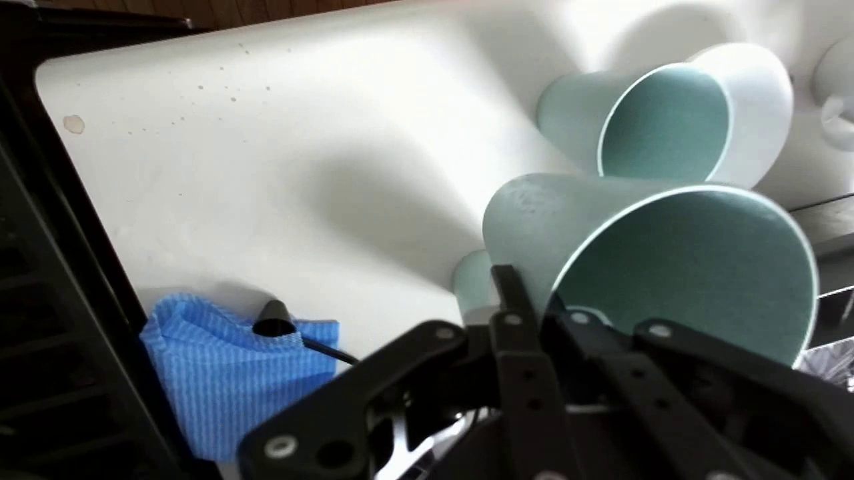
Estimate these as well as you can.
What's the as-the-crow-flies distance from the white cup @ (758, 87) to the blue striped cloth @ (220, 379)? 0.511 m
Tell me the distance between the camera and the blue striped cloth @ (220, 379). 0.423 m
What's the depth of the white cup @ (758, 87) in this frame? 0.398 m
